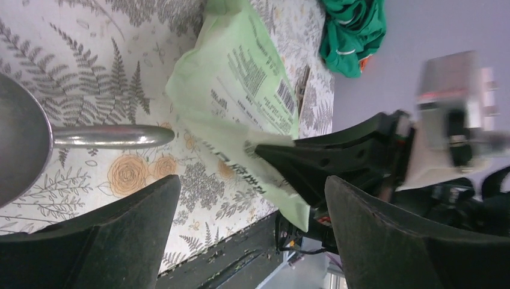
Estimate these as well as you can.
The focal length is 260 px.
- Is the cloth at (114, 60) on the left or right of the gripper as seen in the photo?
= left
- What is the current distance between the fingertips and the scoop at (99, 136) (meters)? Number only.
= 0.113
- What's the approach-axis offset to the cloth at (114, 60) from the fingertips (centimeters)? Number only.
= 11.7
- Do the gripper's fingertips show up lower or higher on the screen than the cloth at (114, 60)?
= lower
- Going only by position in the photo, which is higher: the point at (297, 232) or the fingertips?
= the fingertips
